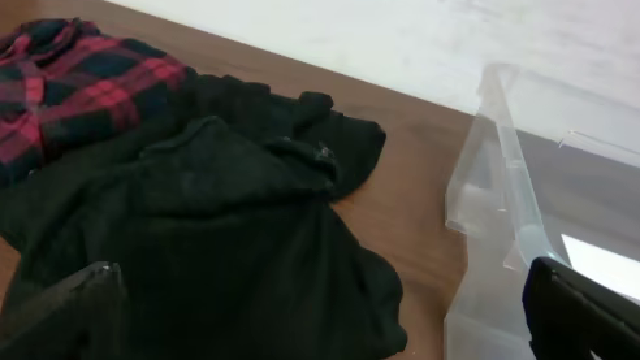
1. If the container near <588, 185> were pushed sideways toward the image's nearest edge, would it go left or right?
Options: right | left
right
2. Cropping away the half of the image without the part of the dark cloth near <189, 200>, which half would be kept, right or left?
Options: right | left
left
